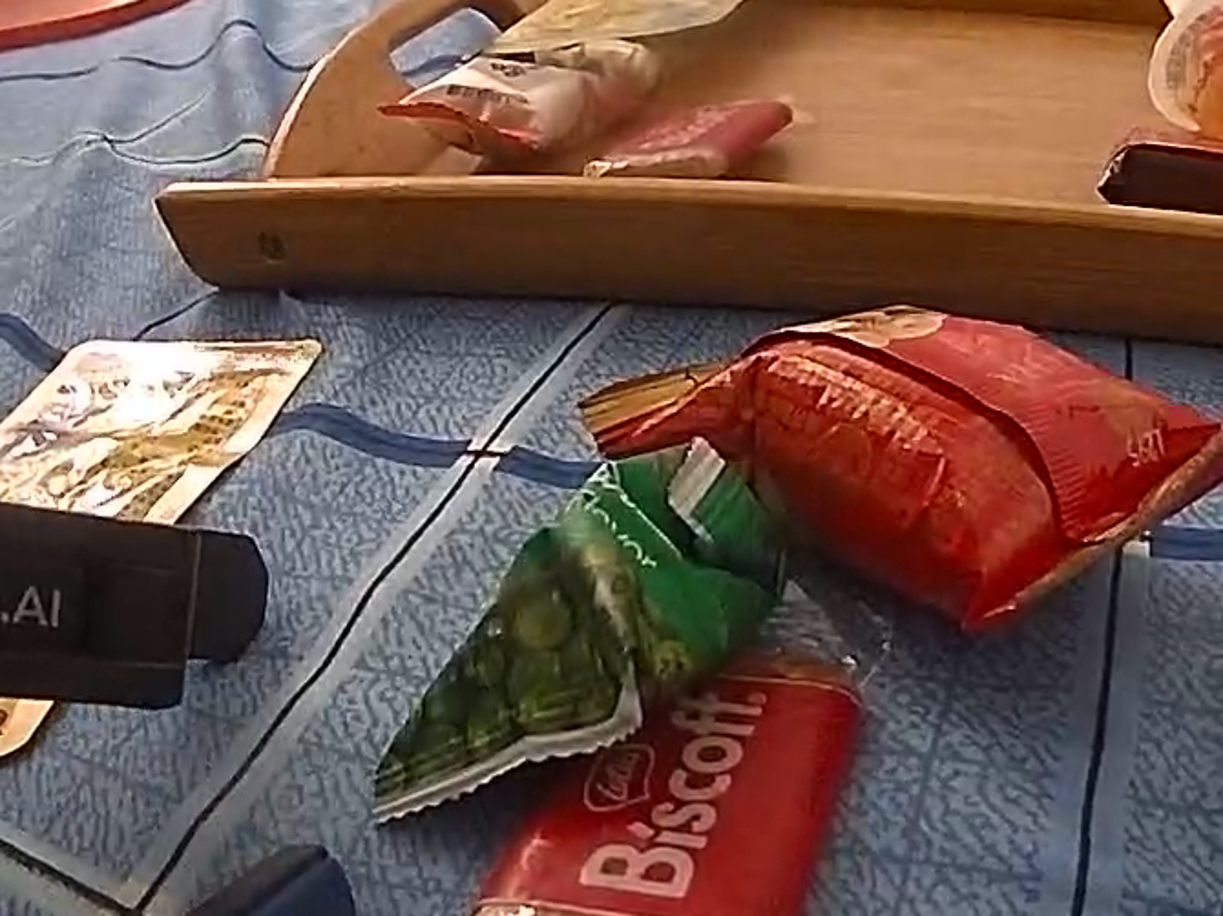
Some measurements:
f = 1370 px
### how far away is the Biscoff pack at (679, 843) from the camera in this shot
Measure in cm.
roughly 14.8 cm

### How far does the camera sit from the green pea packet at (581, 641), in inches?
roughly 6.2 in

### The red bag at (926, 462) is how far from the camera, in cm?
roughly 17.6 cm

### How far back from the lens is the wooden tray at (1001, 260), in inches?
roughly 10.4 in

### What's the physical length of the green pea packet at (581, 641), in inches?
roughly 2.6 in

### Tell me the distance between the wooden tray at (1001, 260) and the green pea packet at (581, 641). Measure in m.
roughly 0.142 m

